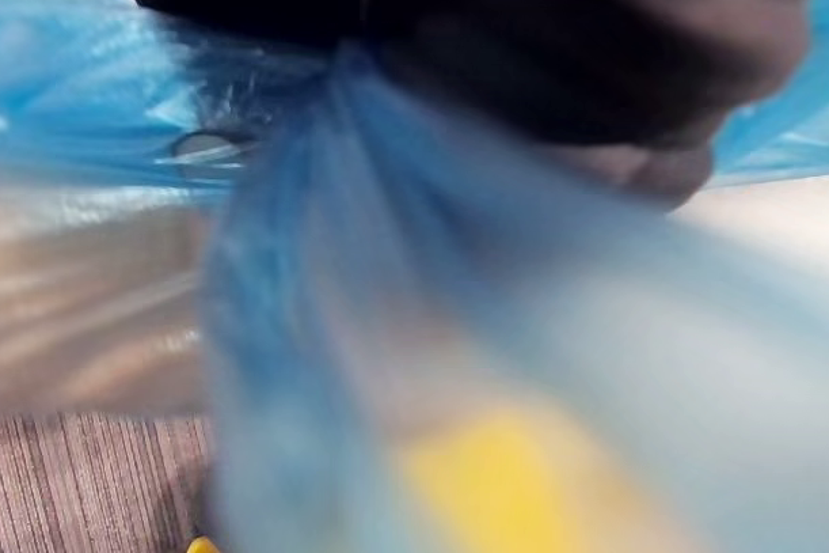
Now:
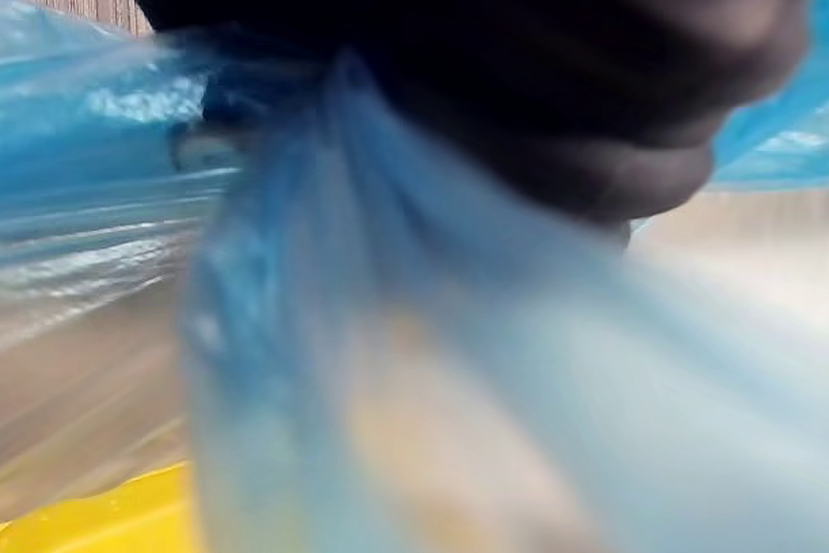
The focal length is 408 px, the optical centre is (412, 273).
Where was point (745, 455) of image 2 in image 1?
out of view
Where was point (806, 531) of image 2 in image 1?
out of view
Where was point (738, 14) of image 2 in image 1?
on the gripper
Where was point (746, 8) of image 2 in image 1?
on the gripper
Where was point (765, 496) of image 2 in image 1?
out of view
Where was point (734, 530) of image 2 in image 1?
out of view
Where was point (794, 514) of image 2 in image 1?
out of view
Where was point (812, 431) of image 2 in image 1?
out of view
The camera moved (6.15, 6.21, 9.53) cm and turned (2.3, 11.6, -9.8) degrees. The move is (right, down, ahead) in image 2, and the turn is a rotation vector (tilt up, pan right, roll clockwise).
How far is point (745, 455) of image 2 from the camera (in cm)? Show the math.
In image 1: out of view, so can't triangulate
Estimated depth ≈ 15.6 cm
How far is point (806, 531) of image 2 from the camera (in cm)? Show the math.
In image 1: out of view, so can't triangulate
Estimated depth ≈ 14.3 cm
